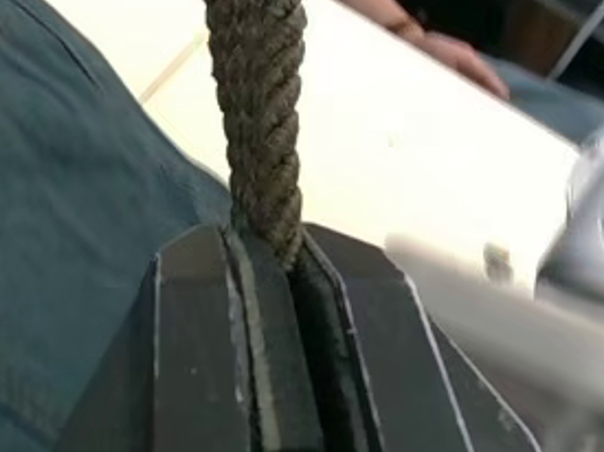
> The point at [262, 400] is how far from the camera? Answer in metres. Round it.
0.07 m
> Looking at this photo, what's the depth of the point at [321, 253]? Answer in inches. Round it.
3 in
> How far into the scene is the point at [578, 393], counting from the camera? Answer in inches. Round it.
7 in
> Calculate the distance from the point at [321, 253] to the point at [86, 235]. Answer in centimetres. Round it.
25 cm
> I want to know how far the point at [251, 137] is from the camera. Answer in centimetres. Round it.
8 cm
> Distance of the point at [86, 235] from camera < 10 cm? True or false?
false
